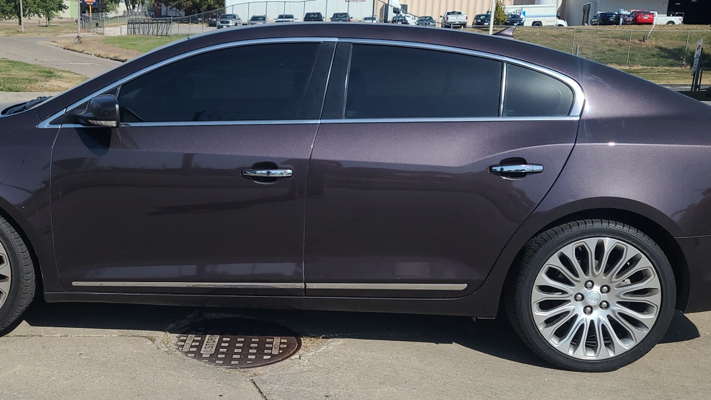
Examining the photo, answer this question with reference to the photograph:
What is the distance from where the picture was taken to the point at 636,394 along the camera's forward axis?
4.01 m

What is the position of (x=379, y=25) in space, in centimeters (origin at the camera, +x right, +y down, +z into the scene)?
(12, -91, 426)

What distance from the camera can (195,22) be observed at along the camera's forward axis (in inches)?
2168

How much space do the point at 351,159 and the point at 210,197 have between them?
72cm

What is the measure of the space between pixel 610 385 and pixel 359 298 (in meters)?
1.31

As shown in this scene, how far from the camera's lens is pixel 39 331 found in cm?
437

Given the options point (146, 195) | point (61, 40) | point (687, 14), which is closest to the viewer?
point (146, 195)

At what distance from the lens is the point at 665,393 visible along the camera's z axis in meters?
4.05

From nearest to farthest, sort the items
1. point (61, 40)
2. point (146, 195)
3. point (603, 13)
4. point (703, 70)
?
point (146, 195)
point (703, 70)
point (61, 40)
point (603, 13)

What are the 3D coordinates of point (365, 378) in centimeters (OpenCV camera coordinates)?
(5, 88, 398)

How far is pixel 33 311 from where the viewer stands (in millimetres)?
4713

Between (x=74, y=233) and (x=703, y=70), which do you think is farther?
(x=703, y=70)

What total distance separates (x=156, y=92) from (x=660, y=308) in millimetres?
2762

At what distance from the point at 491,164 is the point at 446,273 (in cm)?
58

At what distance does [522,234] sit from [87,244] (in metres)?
2.18

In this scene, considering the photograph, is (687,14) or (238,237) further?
(687,14)

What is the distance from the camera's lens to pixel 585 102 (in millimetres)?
4130

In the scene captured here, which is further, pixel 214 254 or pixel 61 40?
pixel 61 40

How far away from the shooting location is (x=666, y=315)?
4.18 meters

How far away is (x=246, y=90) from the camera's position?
162 inches

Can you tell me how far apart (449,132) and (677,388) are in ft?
5.56

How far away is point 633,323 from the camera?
4198mm

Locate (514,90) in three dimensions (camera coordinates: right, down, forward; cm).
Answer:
(78, -54, 412)
